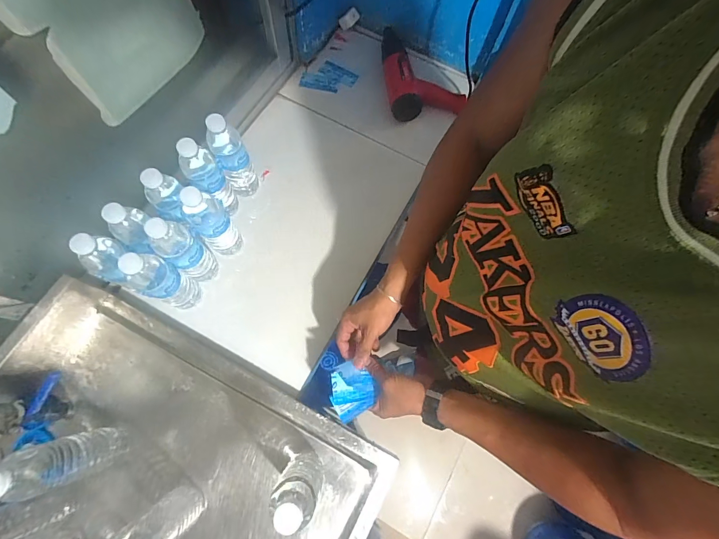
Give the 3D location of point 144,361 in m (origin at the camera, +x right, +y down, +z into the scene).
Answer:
(-0.384, 0.165, 0.629)

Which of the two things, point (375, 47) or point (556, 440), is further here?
point (375, 47)

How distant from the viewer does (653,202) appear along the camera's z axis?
21.8 centimetres

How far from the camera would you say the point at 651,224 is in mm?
221

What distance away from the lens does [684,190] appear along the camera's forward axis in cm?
20.4

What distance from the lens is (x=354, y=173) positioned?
852 millimetres

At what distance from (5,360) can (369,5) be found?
44.31 inches

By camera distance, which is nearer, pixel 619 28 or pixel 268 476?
pixel 619 28

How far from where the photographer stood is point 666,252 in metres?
0.215

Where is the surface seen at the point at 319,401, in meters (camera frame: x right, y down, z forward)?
(-0.074, 0.243, 0.650)

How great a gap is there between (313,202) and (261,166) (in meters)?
0.143

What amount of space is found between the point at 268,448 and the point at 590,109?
0.635 metres

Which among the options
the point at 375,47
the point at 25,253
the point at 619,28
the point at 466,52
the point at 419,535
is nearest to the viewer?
the point at 619,28

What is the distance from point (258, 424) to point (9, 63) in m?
0.750

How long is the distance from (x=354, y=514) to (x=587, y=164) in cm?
59.8

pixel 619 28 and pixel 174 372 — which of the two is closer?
pixel 619 28

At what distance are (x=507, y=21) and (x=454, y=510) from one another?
165.4 cm

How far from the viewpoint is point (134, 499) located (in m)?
0.564

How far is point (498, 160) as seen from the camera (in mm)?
318

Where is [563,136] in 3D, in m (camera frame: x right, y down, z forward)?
(0.147, -0.096, 0.253)

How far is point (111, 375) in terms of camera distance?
621 millimetres

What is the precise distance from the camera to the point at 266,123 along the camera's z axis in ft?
2.791

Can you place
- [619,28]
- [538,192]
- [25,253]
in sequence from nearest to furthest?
[619,28], [538,192], [25,253]
